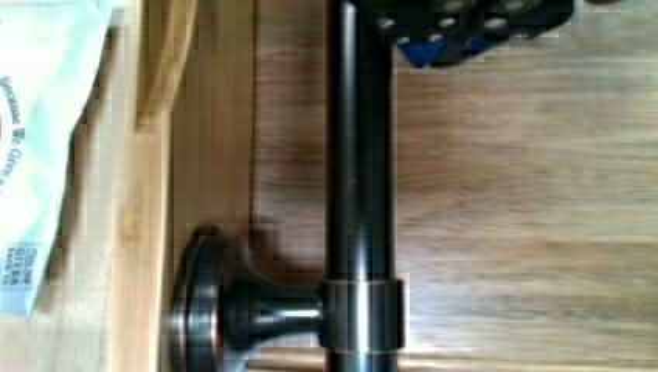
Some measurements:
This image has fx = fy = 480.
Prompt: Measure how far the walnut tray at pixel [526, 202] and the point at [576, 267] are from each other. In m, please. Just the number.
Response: 0.033

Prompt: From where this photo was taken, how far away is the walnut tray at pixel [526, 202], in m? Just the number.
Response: 0.208

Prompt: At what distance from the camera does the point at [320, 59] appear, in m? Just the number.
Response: 0.223

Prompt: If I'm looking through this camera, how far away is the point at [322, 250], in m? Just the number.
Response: 0.210

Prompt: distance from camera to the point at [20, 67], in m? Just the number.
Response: 0.183

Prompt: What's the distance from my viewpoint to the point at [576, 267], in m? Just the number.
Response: 0.202

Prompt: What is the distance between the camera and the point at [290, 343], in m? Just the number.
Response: 0.203

